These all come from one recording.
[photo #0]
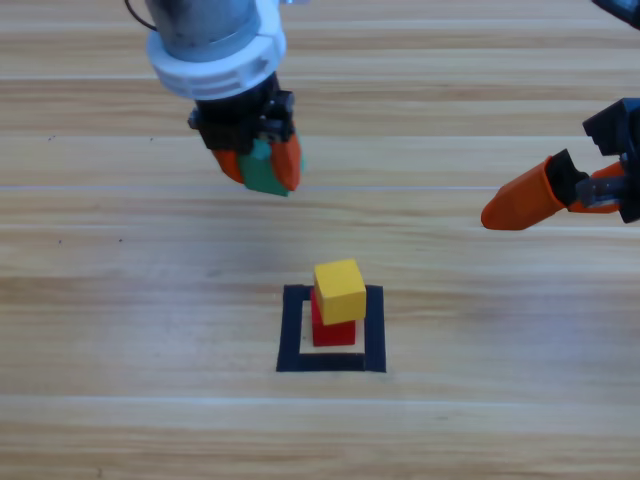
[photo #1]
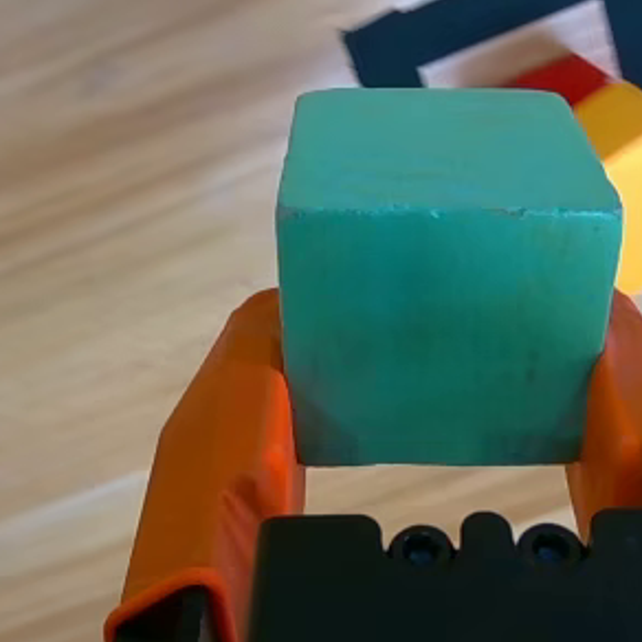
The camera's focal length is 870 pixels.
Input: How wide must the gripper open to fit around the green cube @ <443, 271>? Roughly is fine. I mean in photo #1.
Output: ~4 centimetres.
